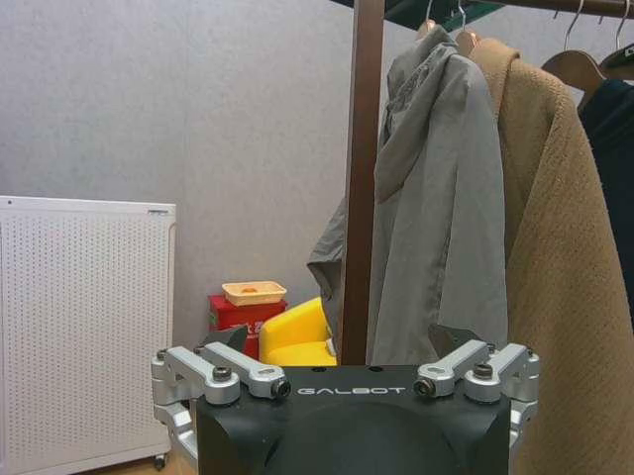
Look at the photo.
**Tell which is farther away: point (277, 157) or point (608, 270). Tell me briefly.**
I'd go with point (277, 157).

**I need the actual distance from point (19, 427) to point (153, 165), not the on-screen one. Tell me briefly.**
Estimated: 111 cm.

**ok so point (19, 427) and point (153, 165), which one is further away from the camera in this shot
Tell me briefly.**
Point (153, 165) sits farther back.

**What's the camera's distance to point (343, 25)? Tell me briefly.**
Estimated at 211 cm.

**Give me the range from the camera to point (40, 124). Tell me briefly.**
155 cm from the camera.

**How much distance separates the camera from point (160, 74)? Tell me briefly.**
About 173 cm.

